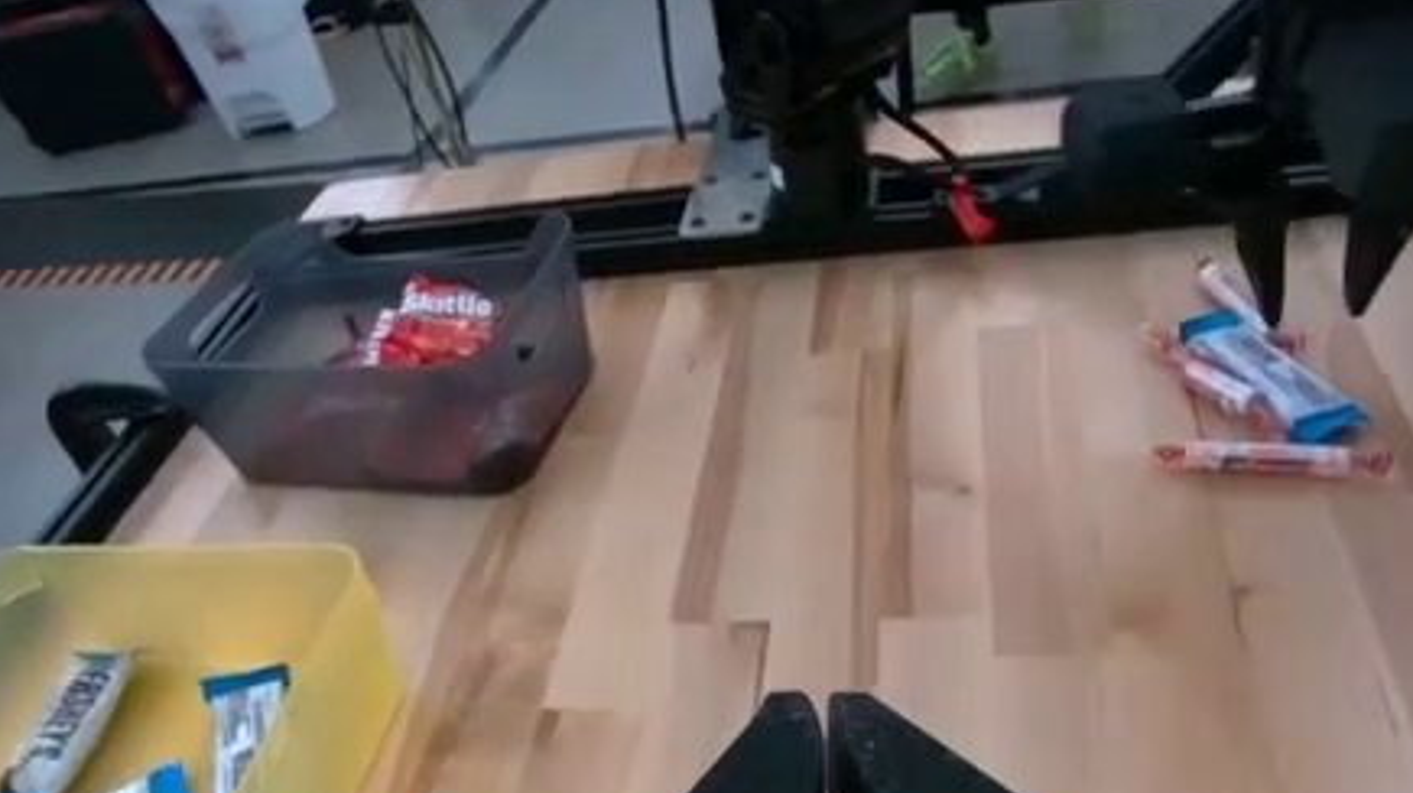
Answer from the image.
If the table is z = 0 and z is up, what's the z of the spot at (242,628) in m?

0.028m

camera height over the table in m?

0.321m

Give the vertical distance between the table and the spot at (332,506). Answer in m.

0.000m

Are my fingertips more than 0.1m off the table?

yes

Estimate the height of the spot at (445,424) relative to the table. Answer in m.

0.042m

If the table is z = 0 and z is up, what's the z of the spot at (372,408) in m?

0.053m

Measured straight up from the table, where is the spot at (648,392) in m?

0.000m

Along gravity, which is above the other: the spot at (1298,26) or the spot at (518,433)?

the spot at (1298,26)

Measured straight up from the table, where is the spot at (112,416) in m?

0.021m

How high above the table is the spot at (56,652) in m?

0.021m

